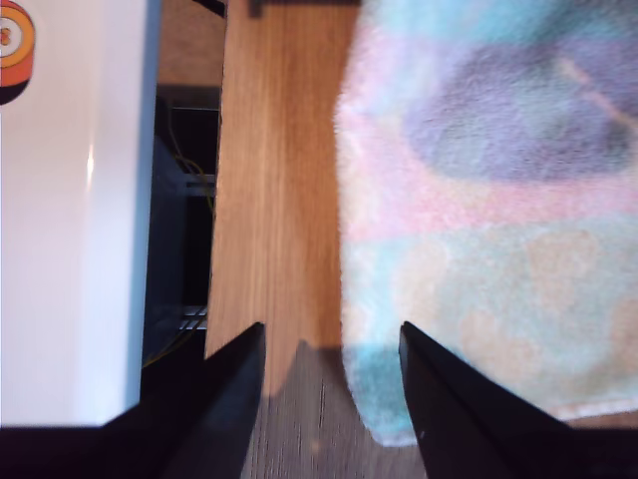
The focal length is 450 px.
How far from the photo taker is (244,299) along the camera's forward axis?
19.9 centimetres

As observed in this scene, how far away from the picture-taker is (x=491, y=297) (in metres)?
0.203

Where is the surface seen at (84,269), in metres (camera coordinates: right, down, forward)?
(-0.106, 0.012, 0.198)

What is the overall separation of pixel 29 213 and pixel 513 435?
20.8 cm

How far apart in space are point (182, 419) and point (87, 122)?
17.0 cm

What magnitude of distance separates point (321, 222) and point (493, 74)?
102 millimetres

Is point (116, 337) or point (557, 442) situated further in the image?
point (116, 337)

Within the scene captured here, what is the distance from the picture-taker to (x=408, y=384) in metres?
0.120

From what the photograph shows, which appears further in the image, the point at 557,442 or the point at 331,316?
the point at 331,316

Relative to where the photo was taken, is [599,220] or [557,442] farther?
[599,220]

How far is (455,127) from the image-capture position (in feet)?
0.667

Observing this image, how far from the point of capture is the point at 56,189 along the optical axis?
0.656 feet

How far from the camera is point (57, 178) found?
0.657 ft

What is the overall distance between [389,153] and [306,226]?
4.9 cm

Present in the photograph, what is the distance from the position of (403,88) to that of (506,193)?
66 mm

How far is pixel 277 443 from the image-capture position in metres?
0.194

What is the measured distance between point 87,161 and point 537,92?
0.205 meters

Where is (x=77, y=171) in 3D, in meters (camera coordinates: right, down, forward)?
(-0.110, -0.031, 0.201)

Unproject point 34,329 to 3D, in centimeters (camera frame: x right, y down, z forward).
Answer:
(-12.6, 3.8, 19.6)

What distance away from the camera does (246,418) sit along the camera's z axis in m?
0.110

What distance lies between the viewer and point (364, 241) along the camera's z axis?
19.5 cm
